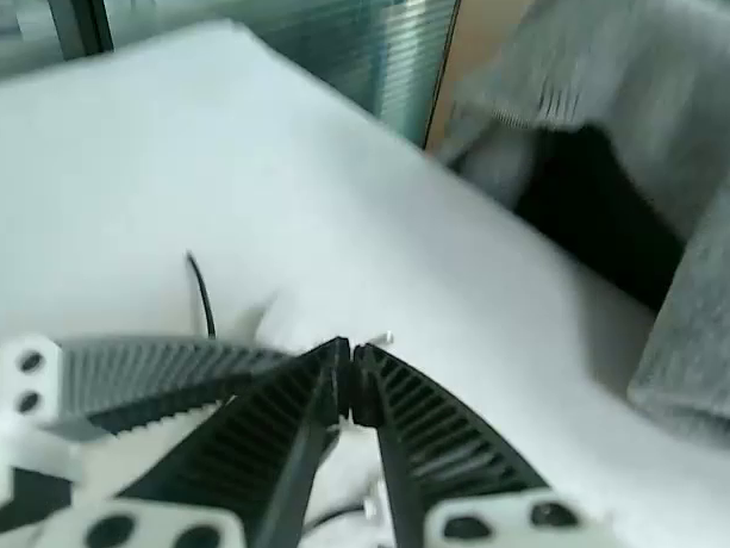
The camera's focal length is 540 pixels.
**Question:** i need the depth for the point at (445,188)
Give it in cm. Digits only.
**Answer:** 52.7

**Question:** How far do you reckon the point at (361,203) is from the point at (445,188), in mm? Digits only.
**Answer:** 88

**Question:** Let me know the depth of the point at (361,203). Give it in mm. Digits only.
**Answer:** 504

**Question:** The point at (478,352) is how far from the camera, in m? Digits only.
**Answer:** 0.421

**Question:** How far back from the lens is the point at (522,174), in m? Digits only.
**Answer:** 0.531

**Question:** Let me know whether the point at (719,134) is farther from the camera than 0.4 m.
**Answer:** no

